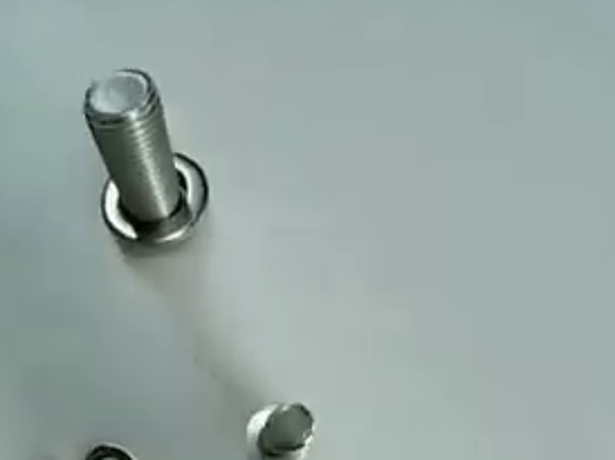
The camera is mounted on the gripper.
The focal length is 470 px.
Input: Are the camera and point [418, 436] separated by more than 7.6 centimetres? Reply YES or NO.
Output: YES
Input: How do point [151, 418] and point [171, 5] compare, which is closer to the camera?
Output: point [151, 418]
Input: If I'm looking through this camera, how far away is point [248, 259] (cm)?
Output: around 16.3 centimetres
Input: What's the additional depth of point [539, 72] compared with point [551, 414] (cm)?
Output: around 8.5 centimetres
